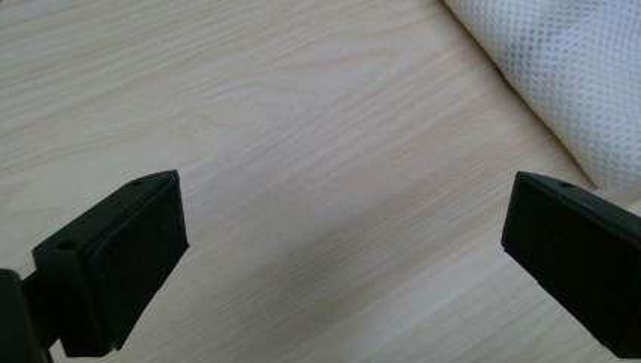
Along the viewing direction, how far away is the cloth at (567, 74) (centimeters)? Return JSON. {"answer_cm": 18.0}
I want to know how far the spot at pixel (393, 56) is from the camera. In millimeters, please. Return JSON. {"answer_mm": 197}
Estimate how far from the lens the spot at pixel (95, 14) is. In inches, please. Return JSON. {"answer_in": 7.5}
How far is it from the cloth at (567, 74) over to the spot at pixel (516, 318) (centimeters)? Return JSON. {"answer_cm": 13.4}
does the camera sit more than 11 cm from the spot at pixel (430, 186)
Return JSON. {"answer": true}
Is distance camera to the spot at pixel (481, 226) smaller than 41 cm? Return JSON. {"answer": true}
